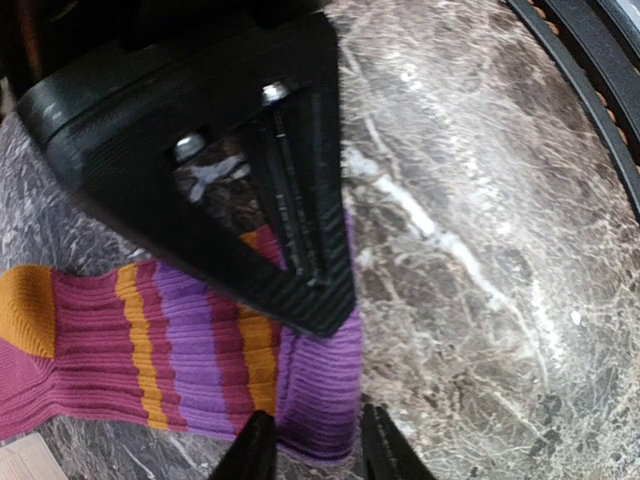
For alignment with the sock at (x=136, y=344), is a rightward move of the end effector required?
No.
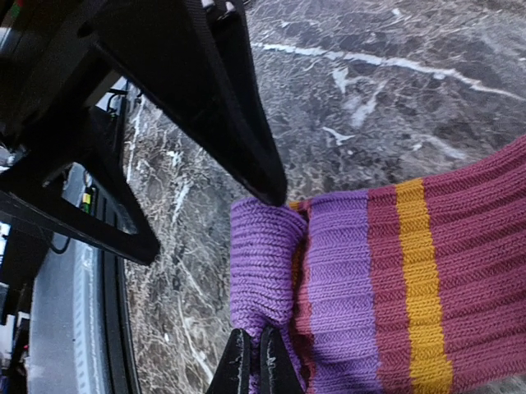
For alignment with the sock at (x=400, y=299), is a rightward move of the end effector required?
Yes.
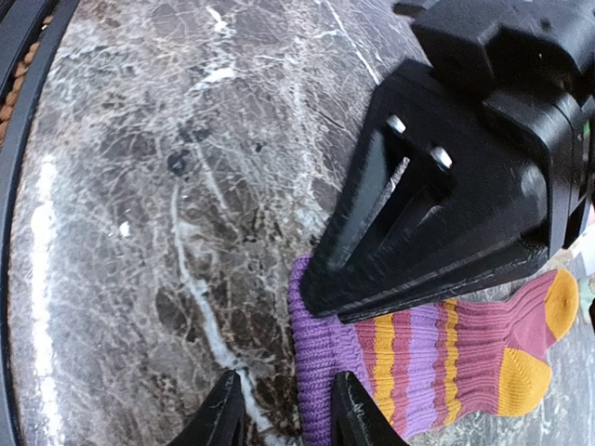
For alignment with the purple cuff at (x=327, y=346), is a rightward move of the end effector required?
Yes.
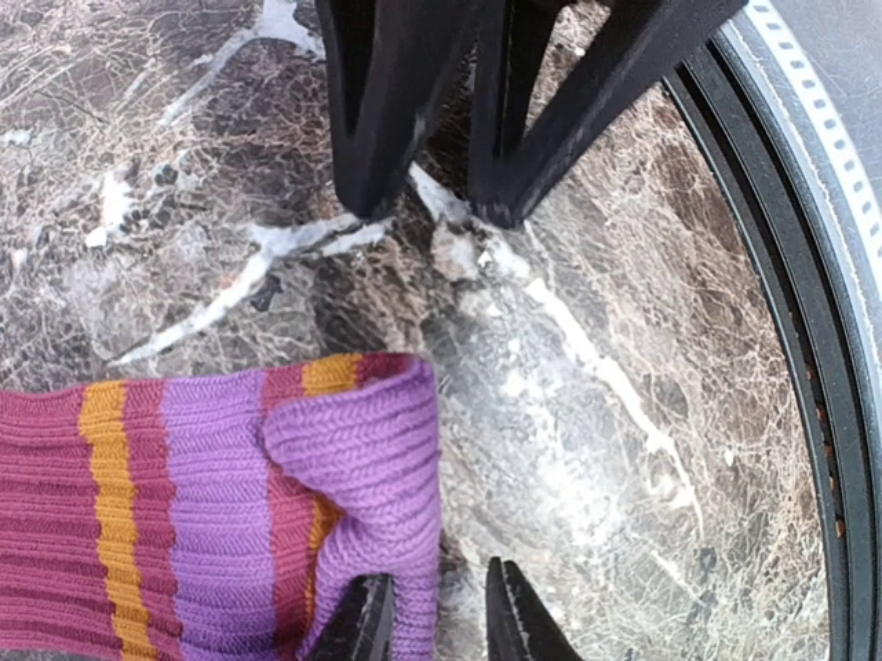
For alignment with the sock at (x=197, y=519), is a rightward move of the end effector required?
No.
